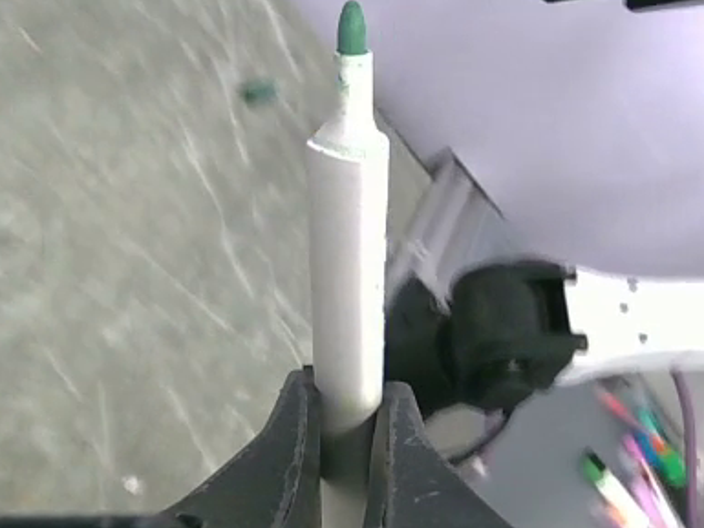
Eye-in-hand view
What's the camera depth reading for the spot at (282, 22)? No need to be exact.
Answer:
623 mm
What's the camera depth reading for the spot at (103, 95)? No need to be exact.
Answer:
455 mm
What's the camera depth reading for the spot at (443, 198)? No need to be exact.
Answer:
694 mm
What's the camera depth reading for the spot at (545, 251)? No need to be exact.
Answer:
770 mm
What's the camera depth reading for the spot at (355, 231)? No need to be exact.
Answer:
110 mm
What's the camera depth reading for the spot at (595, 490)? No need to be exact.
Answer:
682 mm
